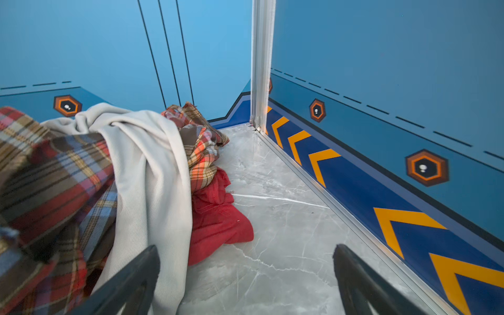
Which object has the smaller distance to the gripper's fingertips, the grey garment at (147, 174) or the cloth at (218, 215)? The grey garment.
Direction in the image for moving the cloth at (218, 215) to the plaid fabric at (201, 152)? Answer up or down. Up.
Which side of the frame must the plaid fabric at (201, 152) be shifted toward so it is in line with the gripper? Right.
